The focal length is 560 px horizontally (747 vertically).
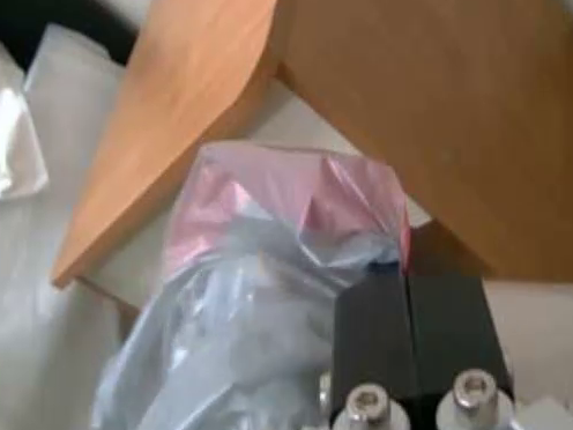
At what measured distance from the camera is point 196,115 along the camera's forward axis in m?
0.382

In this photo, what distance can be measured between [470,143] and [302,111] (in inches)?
6.23

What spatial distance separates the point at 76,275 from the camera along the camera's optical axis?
0.559m

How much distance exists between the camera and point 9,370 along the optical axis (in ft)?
2.056

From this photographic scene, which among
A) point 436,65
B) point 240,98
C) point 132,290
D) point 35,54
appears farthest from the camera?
point 35,54

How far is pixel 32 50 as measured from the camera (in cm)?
80.8

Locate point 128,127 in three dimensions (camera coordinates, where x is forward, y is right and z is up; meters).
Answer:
(0.562, -0.148, 0.064)

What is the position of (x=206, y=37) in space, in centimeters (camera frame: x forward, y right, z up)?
(43.9, -6.0, 10.2)

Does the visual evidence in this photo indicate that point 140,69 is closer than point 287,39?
No

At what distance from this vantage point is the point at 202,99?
0.382 metres

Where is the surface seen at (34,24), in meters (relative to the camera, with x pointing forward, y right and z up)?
(0.793, -0.332, 0.192)

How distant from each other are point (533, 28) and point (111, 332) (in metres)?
0.534

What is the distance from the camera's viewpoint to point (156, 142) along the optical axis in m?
0.445

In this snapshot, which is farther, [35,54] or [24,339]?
[35,54]

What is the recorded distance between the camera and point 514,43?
51.4 cm

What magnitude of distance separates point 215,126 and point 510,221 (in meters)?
0.247

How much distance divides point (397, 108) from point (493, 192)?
4.41 inches

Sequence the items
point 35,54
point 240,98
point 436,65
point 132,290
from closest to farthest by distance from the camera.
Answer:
point 240,98, point 436,65, point 132,290, point 35,54

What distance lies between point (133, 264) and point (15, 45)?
391mm

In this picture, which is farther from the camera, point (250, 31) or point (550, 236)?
point (550, 236)

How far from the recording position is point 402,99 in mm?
386

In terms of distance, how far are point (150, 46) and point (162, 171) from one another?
26.4 centimetres

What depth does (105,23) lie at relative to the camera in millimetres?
820
